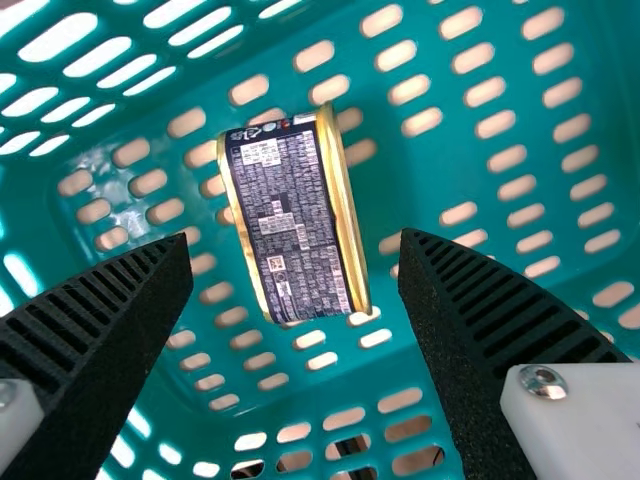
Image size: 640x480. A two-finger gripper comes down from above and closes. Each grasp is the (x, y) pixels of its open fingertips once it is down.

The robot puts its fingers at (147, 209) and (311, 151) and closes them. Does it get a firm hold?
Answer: No

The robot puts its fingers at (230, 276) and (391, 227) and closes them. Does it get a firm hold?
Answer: Yes

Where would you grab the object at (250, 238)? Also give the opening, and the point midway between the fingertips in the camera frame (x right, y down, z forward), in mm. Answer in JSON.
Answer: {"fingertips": [[226, 230], [374, 197]], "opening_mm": 75, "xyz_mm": [-10, -10, 194]}

